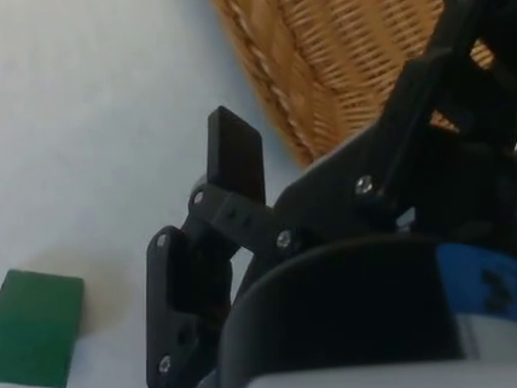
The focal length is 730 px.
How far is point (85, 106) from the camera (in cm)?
44.2
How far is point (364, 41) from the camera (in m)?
0.424
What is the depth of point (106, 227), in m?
0.470
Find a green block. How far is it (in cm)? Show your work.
Position in the image: (36, 310)
Endpoints: (27, 385), (40, 273)
Apparent span = √((40 − 27)² + (385 − 273)²) = 113 px
True span ≈ 6.8 cm
Distance from the camera = focal length × true span / apparent span = 730 × 6.8 / 113 = 43.9 cm
